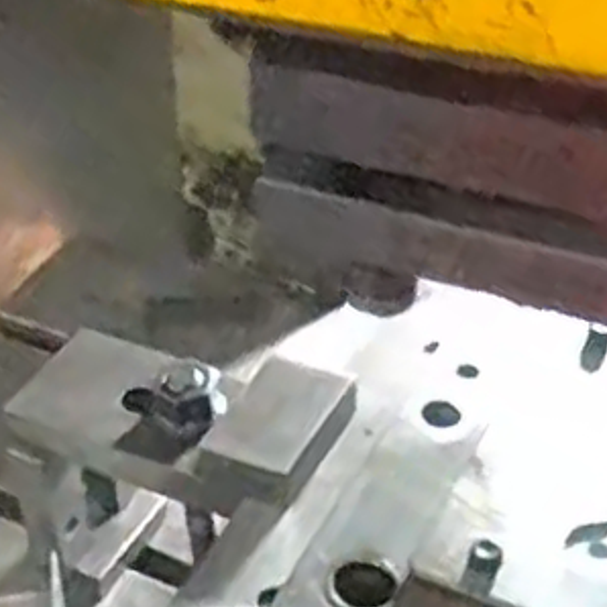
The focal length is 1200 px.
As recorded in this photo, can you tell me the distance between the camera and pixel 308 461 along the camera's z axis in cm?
58.7

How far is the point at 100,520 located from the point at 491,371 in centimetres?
28.6

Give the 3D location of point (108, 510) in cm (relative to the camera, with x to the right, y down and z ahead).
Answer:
(-12.3, 13.1, 74.2)

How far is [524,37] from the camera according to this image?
0.190 m

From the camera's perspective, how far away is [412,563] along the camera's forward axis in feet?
1.618

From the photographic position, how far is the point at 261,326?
930mm

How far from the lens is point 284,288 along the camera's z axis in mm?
939

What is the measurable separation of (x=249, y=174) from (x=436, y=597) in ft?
1.795

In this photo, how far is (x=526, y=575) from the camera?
0.485 meters

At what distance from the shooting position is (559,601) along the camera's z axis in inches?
18.77

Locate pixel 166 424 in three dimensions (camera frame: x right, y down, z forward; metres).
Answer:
(-0.072, 0.064, 0.623)

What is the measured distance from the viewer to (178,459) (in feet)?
2.002

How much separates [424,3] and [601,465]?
1.232 ft

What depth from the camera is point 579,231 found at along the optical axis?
1.106ft

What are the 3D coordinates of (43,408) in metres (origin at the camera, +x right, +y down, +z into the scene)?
(-0.143, 0.057, 0.646)

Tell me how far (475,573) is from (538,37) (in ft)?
1.087
